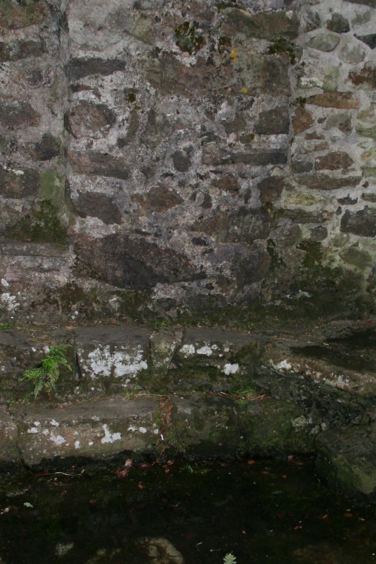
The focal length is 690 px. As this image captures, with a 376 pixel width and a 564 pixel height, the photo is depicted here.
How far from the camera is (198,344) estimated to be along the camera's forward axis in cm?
445

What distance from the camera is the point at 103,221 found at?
450 cm

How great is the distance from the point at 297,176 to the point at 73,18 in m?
1.65

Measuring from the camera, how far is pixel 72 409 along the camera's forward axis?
167 inches

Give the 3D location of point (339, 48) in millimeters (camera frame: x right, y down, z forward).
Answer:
(958, -1457, 4480)

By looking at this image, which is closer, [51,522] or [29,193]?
[51,522]

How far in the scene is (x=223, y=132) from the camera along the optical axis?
14.5ft

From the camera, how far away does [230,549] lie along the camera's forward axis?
11.2 feet

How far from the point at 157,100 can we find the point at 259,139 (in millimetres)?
681

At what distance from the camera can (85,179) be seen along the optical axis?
4435 millimetres

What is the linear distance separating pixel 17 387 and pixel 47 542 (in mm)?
1106

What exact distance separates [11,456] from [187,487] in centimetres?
106

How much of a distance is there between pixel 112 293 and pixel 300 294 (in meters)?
1.30

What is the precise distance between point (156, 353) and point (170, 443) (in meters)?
0.58

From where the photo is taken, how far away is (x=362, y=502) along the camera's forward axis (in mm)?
3774

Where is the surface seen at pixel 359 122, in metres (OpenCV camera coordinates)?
(1.12, -1.03, 4.56)

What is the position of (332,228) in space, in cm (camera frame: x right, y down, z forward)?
(99, -36, 473)

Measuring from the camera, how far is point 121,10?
13.8 feet

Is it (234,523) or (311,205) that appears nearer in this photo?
(234,523)

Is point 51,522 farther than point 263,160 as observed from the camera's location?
No

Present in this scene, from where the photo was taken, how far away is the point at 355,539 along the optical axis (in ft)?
11.4
